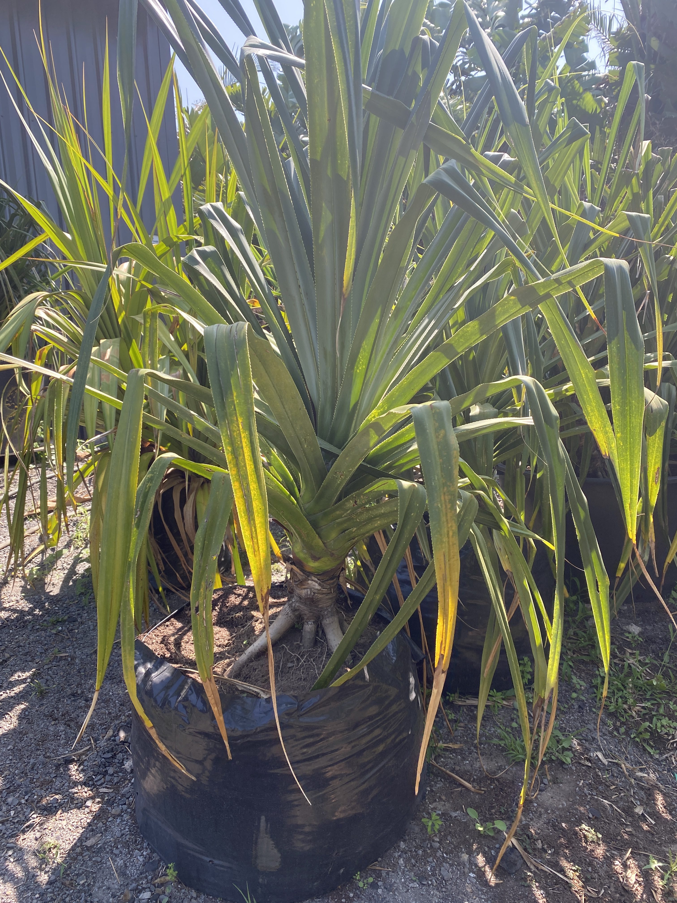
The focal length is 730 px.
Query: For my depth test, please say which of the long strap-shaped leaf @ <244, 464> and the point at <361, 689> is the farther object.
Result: The point at <361, 689>.
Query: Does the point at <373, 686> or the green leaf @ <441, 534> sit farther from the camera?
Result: The point at <373, 686>.
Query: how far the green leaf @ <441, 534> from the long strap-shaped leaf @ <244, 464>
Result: 0.27 m.
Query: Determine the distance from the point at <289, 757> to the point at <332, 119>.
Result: 1.10 m.
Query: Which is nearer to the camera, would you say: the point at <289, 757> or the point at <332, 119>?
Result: The point at <332, 119>.
